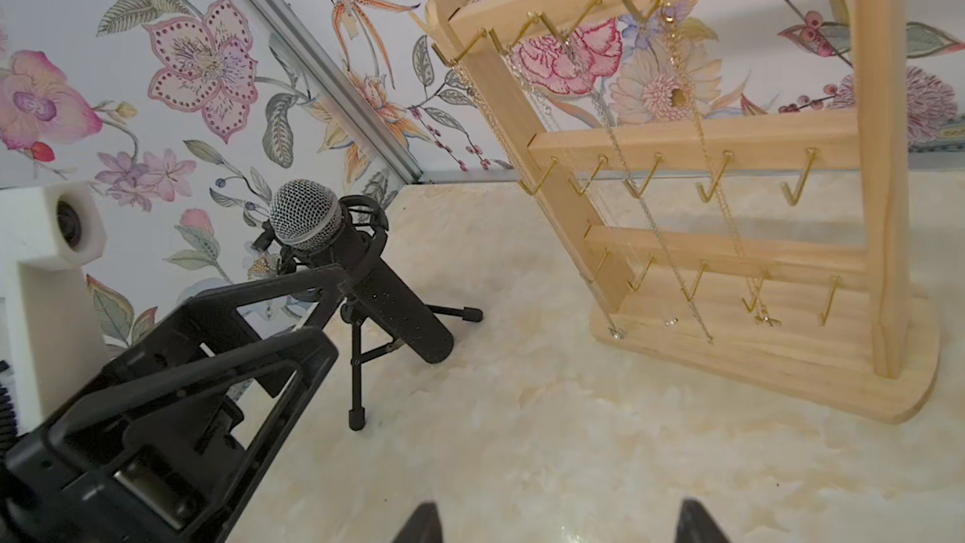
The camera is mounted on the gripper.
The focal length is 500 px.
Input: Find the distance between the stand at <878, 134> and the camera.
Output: 0.197 meters
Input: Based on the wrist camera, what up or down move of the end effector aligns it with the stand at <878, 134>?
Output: up: 0.039 meters
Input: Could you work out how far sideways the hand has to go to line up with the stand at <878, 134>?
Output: right: 0.126 meters
